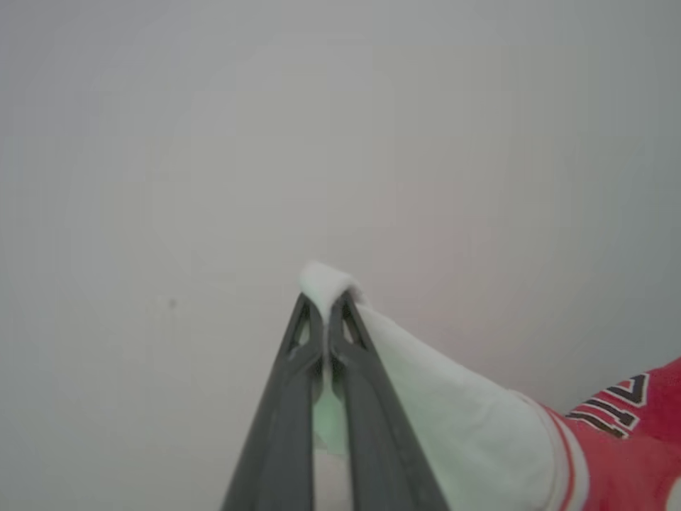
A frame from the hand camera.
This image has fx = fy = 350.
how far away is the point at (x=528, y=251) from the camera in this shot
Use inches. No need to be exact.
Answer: I'd say 14 inches.
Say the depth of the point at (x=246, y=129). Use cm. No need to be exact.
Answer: Looks like 29 centimetres.
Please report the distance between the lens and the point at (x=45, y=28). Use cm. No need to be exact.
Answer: 29 centimetres.
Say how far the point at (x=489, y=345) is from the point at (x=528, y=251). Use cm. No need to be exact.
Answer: Roughly 11 centimetres.
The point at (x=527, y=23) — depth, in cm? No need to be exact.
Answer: About 32 centimetres.
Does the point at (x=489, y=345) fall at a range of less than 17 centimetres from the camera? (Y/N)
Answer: N
